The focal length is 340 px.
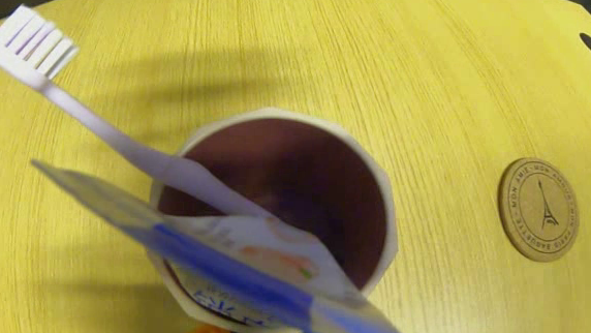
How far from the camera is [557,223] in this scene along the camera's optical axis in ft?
0.69

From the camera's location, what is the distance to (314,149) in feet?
0.43

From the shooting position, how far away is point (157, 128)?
22.0 cm

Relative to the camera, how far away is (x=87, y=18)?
26.7 cm

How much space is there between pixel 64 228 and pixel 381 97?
257 mm

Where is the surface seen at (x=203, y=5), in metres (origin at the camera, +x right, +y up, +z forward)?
(-0.087, 0.177, 0.277)

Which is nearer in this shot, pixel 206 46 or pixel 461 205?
pixel 461 205

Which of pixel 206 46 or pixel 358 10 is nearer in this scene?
pixel 206 46

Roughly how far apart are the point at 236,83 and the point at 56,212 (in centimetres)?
17.3

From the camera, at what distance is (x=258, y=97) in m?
0.24

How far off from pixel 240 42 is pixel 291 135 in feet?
0.58

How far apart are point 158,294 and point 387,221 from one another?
0.487 feet

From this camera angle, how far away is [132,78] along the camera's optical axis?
237mm

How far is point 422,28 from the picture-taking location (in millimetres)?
284

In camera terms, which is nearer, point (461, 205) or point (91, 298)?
point (91, 298)

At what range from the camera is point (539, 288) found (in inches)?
7.45

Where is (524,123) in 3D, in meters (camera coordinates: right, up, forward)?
(0.209, 0.045, 0.248)
